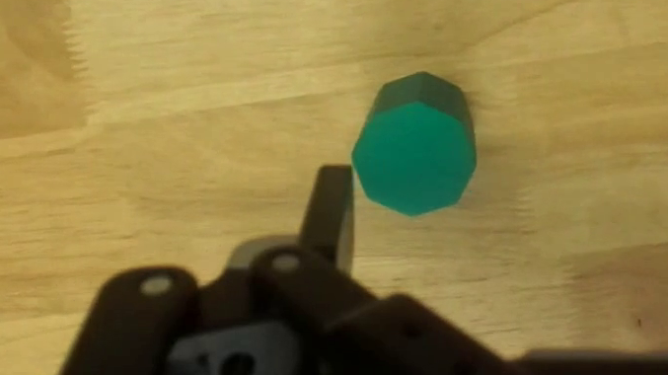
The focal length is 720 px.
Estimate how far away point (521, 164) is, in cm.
26.7
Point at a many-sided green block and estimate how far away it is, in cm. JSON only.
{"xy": [414, 157], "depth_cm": 22.7}
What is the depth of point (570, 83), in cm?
25.7
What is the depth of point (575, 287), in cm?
27.9
